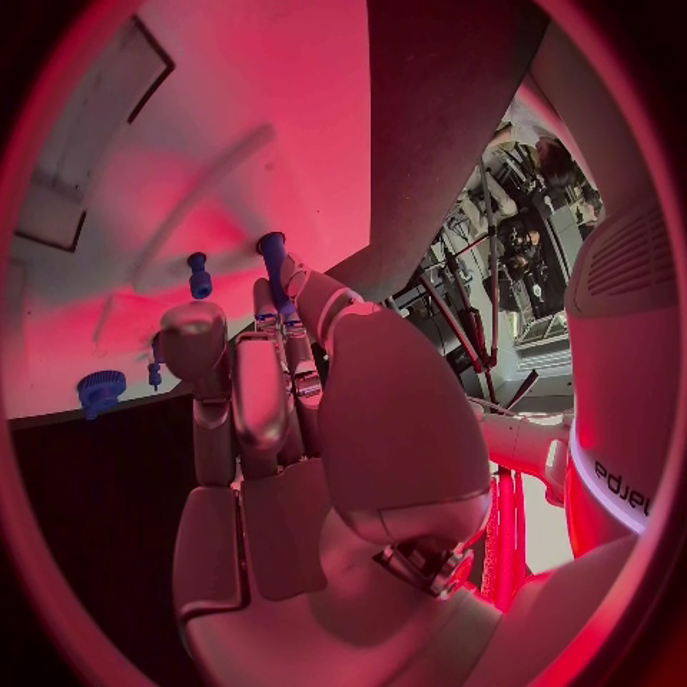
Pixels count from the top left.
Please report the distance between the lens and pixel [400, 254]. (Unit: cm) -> 31.3
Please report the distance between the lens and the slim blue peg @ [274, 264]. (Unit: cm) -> 11.3
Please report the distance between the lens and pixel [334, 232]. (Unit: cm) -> 16.4
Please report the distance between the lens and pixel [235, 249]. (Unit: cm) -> 11.0
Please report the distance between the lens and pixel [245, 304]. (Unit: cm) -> 18.2
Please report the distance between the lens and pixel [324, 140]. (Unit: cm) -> 8.1
